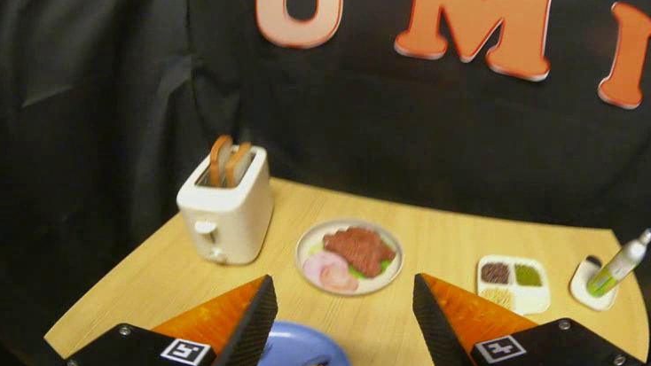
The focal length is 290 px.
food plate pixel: 348,256
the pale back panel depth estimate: Pale back panel not found
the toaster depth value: 39.5 centimeters
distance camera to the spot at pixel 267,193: 55.4 centimeters
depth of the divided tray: 40.4 centimeters
